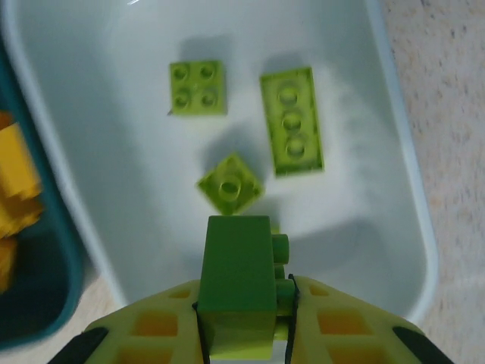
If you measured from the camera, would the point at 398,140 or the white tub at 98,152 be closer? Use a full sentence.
Between the point at 398,140 and the white tub at 98,152, the one closer to the camera is the point at 398,140.
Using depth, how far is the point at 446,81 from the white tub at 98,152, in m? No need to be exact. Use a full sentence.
The point at 446,81 and the white tub at 98,152 are 0.22 m apart.
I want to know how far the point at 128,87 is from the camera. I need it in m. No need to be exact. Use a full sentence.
Along the camera's viewing axis, the point at 128,87 is 0.20 m out.
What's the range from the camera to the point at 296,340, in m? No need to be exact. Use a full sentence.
Looking through the camera, the point at 296,340 is about 0.07 m away.
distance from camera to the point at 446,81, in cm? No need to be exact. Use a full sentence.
The range from the camera to the point at 446,81 is 18 cm.
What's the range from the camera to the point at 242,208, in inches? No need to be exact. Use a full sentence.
From the lens, the point at 242,208 is about 7 in away.
